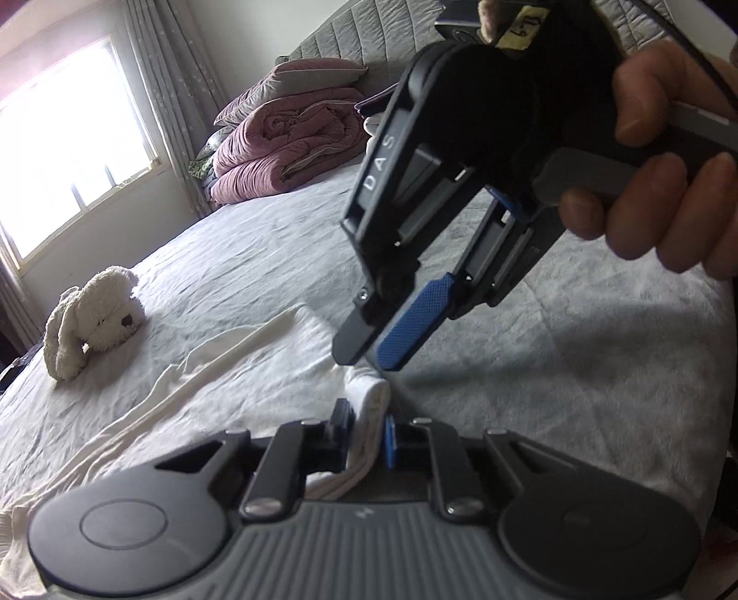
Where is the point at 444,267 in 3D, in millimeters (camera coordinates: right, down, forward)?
(63, -44, 260)

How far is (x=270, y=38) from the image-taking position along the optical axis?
1407 millimetres

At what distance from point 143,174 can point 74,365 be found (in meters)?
2.289

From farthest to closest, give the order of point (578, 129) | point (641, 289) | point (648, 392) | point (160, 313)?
point (160, 313) → point (641, 289) → point (648, 392) → point (578, 129)

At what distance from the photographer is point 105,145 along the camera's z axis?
1815mm

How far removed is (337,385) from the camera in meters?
0.189

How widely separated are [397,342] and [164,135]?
8.459 ft

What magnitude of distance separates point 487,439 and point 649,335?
0.408 feet

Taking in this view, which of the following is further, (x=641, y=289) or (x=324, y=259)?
(x=324, y=259)

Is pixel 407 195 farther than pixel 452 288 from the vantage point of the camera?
No

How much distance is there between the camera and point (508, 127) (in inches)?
3.62

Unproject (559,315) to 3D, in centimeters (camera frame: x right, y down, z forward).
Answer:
(11.0, -0.5, 17.2)

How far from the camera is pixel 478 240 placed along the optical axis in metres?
0.156

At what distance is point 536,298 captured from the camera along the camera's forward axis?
0.191 meters

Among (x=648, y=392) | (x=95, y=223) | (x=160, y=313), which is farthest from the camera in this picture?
(x=95, y=223)

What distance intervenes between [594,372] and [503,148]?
0.107 meters

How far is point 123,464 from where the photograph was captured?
183mm

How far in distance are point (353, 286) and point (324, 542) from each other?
255mm

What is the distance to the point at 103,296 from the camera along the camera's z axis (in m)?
0.419

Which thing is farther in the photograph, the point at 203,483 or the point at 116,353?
the point at 116,353

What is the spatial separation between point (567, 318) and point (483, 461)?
12.4cm

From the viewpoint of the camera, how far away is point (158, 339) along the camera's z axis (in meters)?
0.373

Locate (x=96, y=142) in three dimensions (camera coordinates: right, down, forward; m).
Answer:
(-2.040, -1.389, 1.751)
